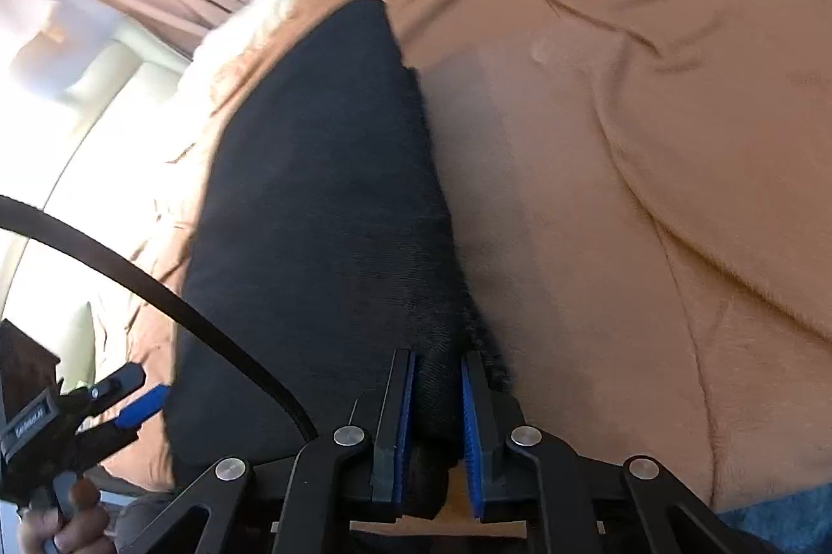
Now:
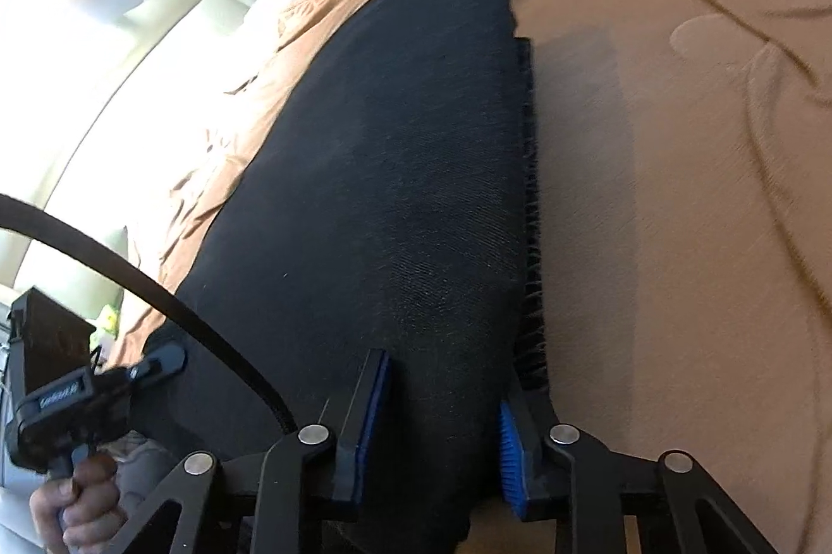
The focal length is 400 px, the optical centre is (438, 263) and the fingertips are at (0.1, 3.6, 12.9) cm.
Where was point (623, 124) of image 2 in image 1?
[492, 129]
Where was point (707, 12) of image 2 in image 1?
[564, 18]
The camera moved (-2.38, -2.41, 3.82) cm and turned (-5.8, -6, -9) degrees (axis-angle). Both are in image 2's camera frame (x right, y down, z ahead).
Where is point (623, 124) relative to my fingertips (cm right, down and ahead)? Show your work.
In image 1: (492, 129)
Lens distortion: too large to triangulate
Depth: about 17.0 cm
Right of the camera: about 9.0 cm
Down from the camera: about -6.8 cm
From the fingertips = (right, down, depth) - fingertips = (9.0, -6.8, 17.0) - (0.1, 3.6, 12.9) = (8.9, -10.4, 4.1) cm
Between the fingers? no
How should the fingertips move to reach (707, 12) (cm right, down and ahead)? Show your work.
In image 1: (564, 18)
Lens distortion: too large to triangulate
Depth: about 17.3 cm
Right of the camera: about 17.2 cm
Down from the camera: about -16.1 cm
From the fingertips = (right, down, depth) - fingertips = (17.2, -16.1, 17.3) - (0.1, 3.6, 12.9) = (17.1, -19.7, 4.4) cm
Between the fingers? no
